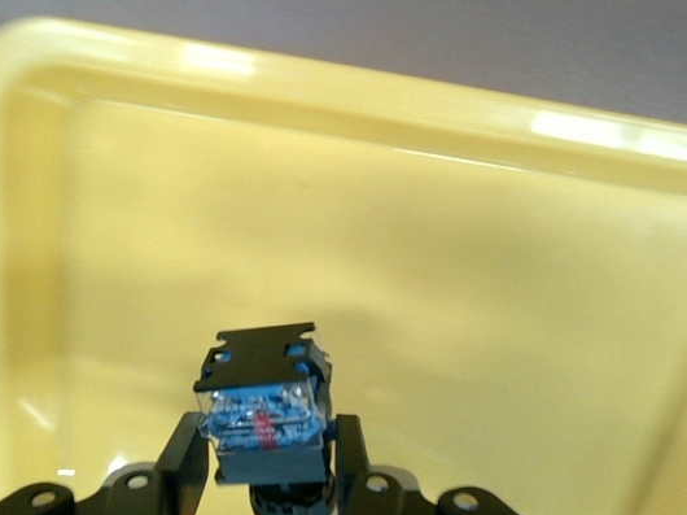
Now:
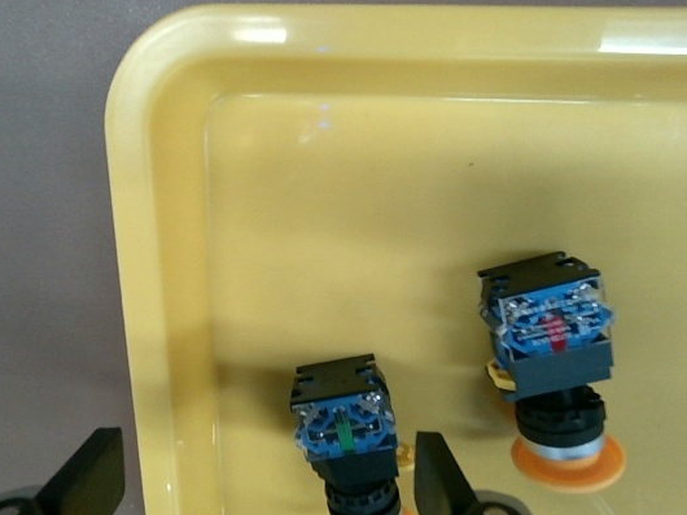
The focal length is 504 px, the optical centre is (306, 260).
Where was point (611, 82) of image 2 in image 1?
[414, 136]
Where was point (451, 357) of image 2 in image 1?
hidden
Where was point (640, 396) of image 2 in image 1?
[441, 412]
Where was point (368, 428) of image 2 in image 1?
moved
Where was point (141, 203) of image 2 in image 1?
out of view
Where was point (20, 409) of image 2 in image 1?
out of view
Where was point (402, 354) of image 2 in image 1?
hidden
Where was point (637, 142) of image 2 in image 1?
[443, 189]
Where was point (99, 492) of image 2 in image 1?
on the gripper
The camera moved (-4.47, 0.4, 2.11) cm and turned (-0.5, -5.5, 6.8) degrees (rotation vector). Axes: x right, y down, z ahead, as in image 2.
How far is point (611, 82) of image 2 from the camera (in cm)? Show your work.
Same point in image 1: (414, 136)
Lens distortion: small
Corrected for the turn = (414, 136) rotated by (0.5, 5.5, -6.8) degrees = (450, 113)
Disparity in x = 450 - 611 = -161 px
Pixels from centre = 450 - 306 = 144 px
Depth = (focal length * move right - pixels from centre * move ahead) / disparity = (504 * (-4.47) - 144 * 2.11) / (-161) = (-2252.88 - 303.84) / (-161) = -2556.72 / (-161) = 15.9 cm
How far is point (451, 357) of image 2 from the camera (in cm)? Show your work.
Same point in image 1: hidden, so can't triangulate
Depth: about 20.1 cm
